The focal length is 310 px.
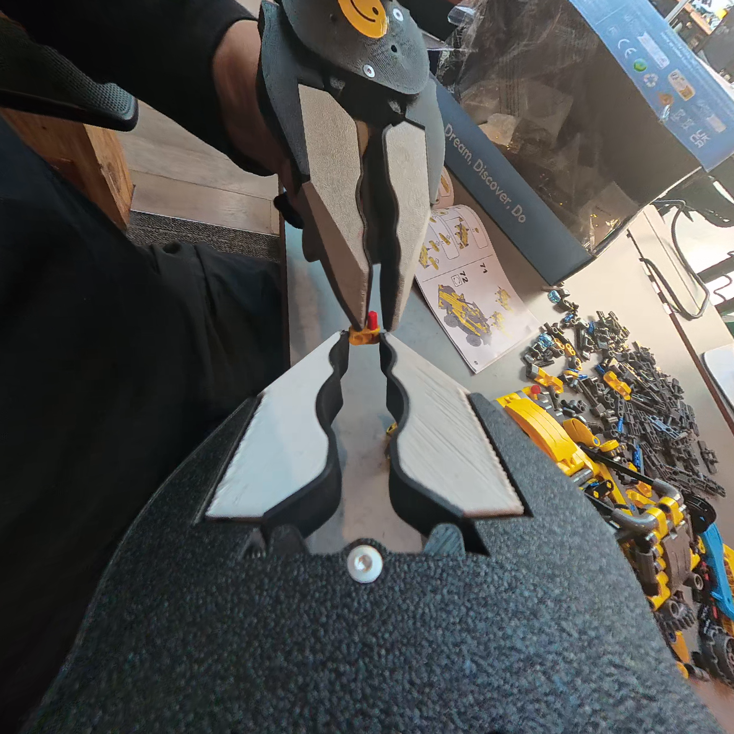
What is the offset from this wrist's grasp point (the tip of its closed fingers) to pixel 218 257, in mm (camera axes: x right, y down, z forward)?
(-170, -111, 199)

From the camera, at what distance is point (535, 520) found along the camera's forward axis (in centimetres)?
6.2

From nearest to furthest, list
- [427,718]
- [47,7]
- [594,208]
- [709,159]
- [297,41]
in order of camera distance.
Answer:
[427,718] < [297,41] < [47,7] < [709,159] < [594,208]

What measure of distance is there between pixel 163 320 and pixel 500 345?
0.29m

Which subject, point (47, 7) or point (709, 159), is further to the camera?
point (709, 159)

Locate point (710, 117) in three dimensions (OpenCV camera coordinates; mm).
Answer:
(279, -203, 250)

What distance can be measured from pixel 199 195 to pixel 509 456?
1.30 m

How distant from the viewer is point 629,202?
36.1cm

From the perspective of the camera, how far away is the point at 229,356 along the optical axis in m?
0.30

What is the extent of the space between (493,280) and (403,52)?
23.8 centimetres

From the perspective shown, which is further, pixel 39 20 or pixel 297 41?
pixel 39 20

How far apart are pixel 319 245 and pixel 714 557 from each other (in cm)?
45.3

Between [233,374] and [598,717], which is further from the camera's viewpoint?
[233,374]

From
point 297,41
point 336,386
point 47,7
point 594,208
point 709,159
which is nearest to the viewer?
point 336,386

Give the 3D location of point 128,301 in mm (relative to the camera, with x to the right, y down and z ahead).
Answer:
(-141, -39, 182)

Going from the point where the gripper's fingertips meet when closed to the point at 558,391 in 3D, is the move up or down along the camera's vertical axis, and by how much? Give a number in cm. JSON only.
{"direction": "down", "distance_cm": 3.9}

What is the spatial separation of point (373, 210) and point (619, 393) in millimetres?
350

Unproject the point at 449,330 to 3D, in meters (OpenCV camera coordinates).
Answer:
(0.079, -0.035, 0.294)

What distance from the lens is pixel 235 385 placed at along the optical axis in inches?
11.55

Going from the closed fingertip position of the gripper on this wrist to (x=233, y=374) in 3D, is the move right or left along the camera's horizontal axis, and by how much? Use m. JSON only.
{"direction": "left", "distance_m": 0.128}

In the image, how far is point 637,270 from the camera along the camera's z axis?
19.60 inches

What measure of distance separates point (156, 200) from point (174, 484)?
4.059 feet

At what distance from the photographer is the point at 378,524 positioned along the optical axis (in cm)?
20.3

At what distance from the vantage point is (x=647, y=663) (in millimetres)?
45

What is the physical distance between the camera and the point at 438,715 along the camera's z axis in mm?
37

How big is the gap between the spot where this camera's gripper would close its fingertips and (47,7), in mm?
301

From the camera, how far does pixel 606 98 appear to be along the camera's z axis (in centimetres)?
31.5
